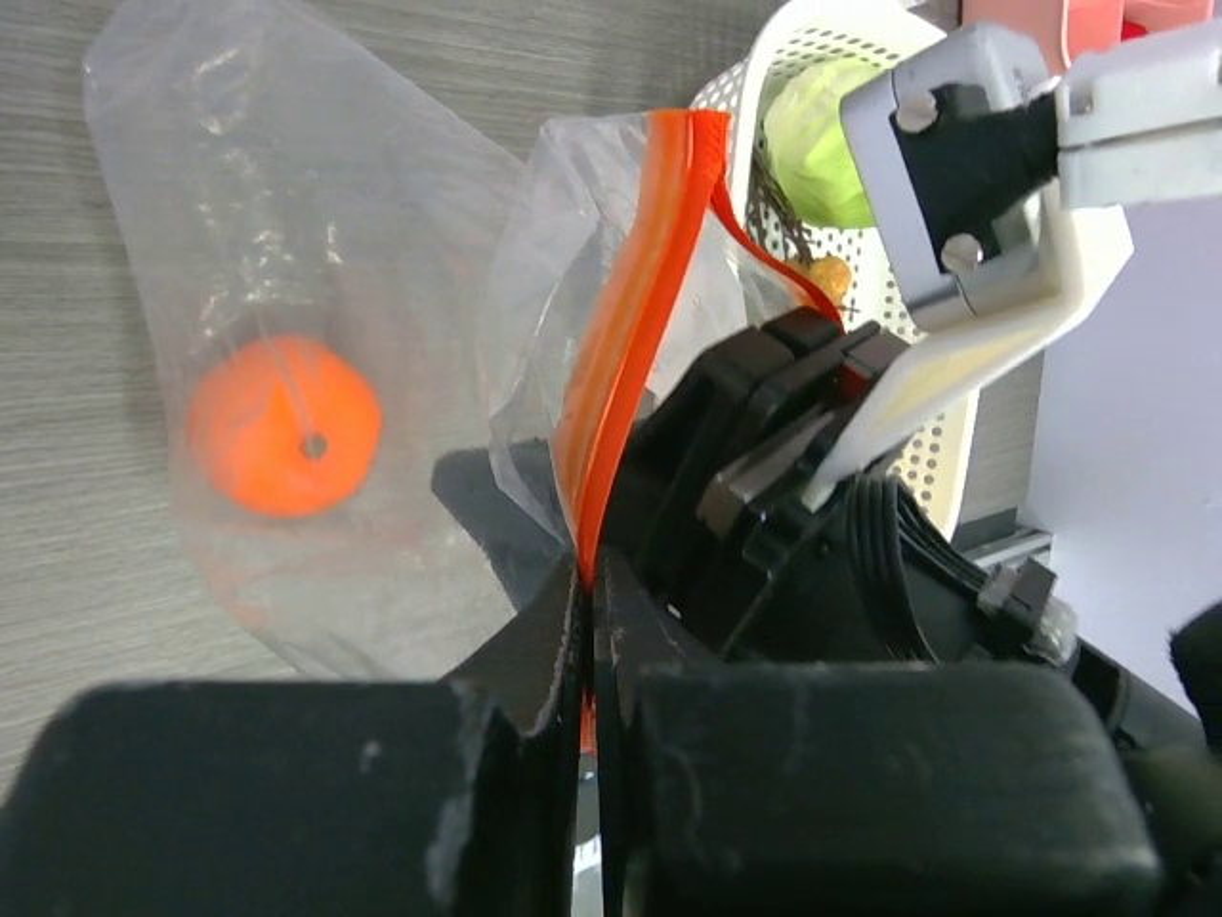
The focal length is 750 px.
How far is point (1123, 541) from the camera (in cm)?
74.4
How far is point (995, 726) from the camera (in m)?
0.033
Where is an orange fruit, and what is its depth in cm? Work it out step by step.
Pixel: (283, 426)
Edges: (211, 371), (359, 486)
Apparent size = √((359 − 211)² + (486 − 371)²) = 187 px
Actual size ≈ 8.4 cm
Depth = focal length × actual size / apparent size = 750 × 8.4 / 187 = 33.7 cm
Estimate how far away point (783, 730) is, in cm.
3.2
